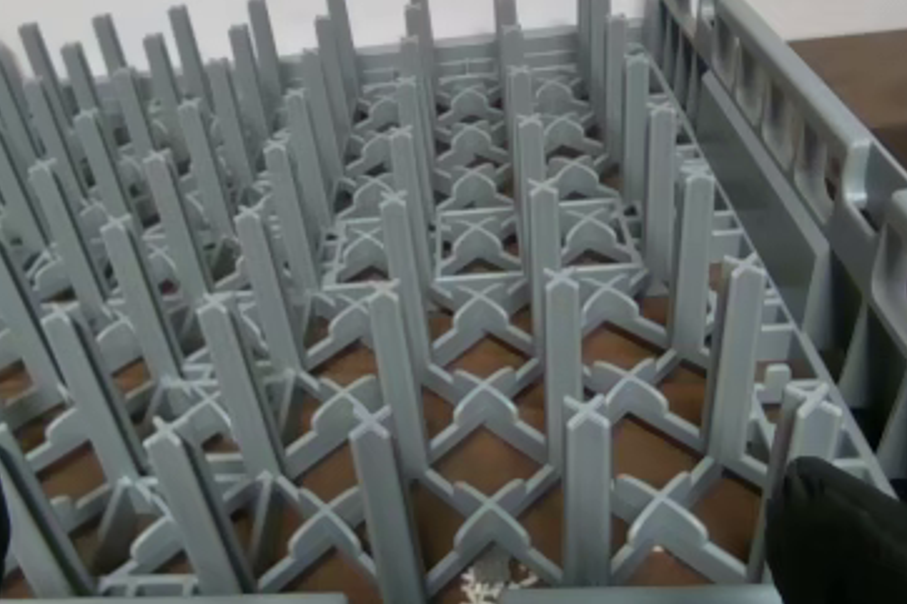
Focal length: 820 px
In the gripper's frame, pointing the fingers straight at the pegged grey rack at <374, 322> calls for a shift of 0.004 m left and 0.073 m down.
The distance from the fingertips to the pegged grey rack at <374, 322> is 0.163 m.
